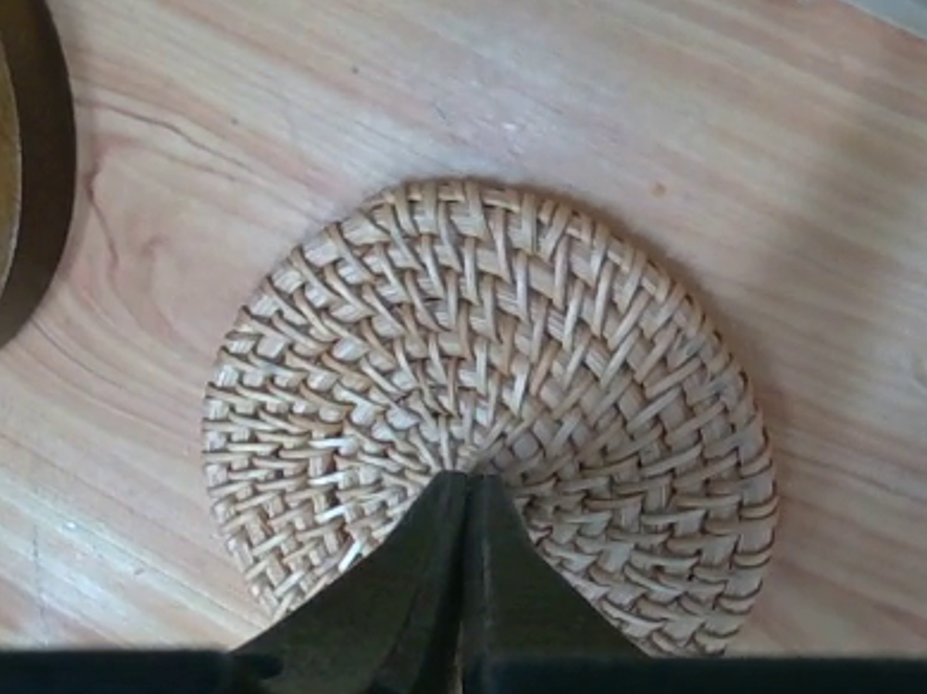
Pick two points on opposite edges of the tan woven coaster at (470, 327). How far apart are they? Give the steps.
True size ≈ 9.2 cm
Edges: (211, 386), (766, 434)
Apparent size = √((766 - 211)² + (434 - 386)²) = 557 px
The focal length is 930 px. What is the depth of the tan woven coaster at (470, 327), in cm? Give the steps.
Depth = focal length × true size / apparent size = 930 × 9.2 / 557 = 15.4 cm
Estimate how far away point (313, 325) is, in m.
0.15
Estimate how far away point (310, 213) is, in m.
0.15
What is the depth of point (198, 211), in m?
0.16
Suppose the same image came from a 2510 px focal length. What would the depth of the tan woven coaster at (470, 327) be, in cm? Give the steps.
Depth = focal length × true size / apparent size = 2510 × 9.2 / 557 = 41.5 cm
